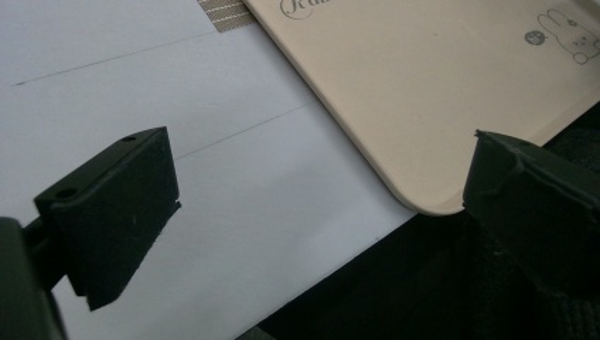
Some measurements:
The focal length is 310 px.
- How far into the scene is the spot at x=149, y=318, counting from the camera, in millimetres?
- About 148 mm from the camera.
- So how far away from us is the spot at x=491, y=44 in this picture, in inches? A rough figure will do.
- About 12 in.
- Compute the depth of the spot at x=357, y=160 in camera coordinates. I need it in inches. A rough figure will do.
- Depth: 8 in.
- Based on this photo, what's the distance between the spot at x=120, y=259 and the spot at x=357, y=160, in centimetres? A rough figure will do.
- Looks like 17 cm.
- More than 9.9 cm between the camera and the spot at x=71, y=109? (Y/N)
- Y
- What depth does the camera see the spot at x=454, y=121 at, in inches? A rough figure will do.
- It's about 10 in away.
